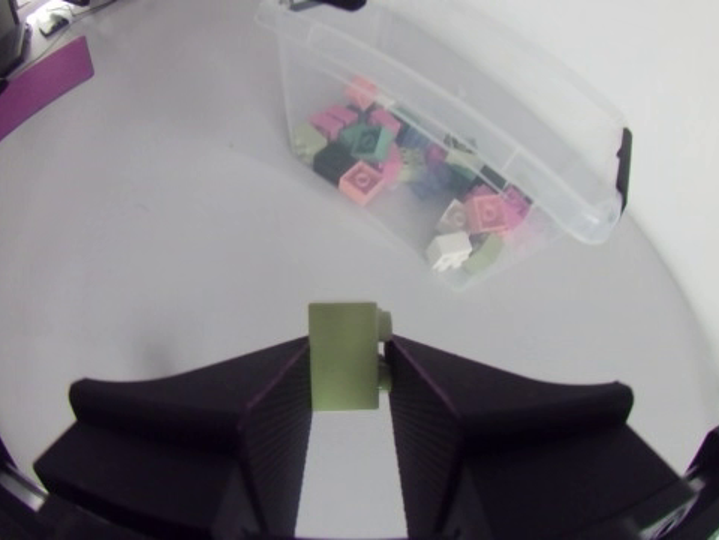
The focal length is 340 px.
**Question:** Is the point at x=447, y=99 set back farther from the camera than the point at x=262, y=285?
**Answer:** Nope.

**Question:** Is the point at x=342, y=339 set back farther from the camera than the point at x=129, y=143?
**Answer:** Nope.

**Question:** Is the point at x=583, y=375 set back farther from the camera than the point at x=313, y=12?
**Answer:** Yep.

